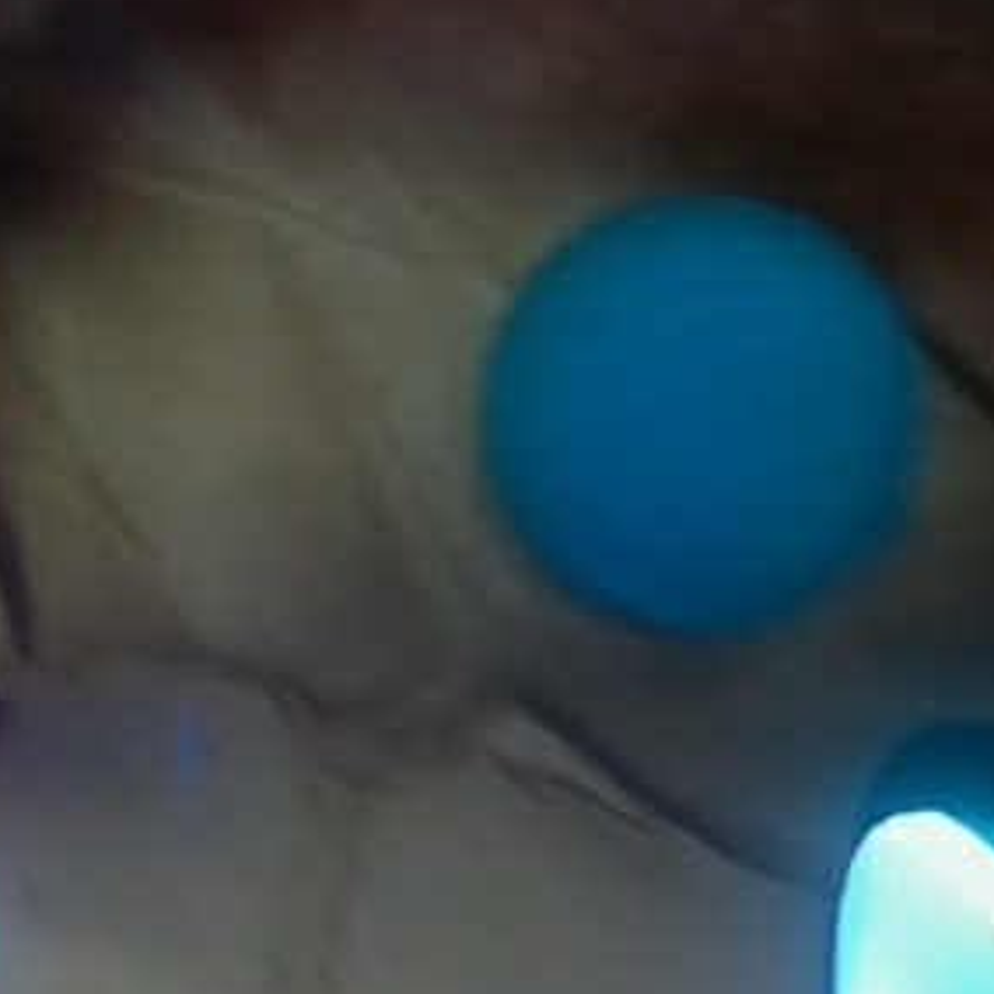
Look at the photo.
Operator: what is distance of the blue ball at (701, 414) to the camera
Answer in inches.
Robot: Approximately 4.1 inches
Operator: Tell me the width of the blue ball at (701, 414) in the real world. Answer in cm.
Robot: Approximately 4.0 centimetres
